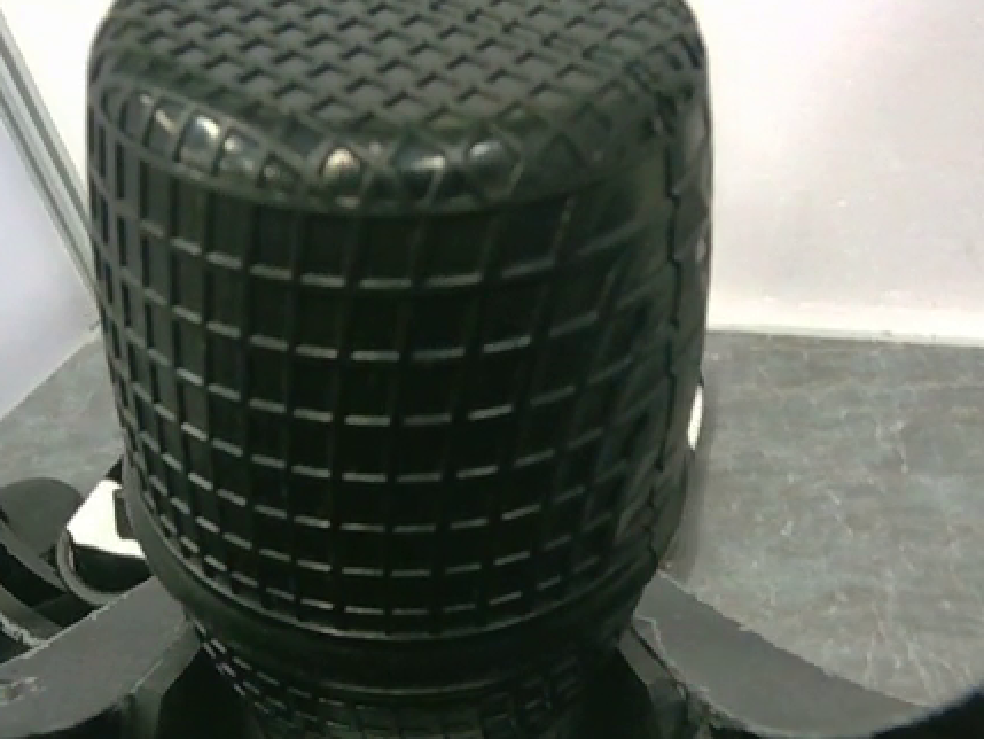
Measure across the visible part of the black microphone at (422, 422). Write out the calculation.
True span ≈ 3.8 cm
Edges: (122, 422), (686, 422)
Apparent span = 686 − 122 = 564 px
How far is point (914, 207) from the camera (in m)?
0.612
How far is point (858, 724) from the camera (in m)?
0.065
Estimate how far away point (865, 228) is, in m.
0.633
